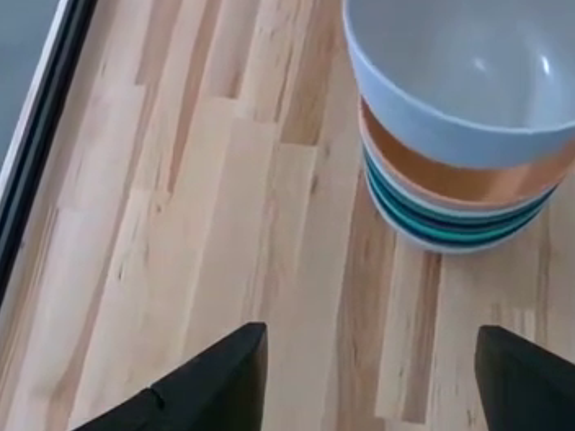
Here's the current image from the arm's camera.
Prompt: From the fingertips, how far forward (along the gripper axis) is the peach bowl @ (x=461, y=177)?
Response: 20.5 cm

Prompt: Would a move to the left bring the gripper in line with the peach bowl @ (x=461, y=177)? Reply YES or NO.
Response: NO

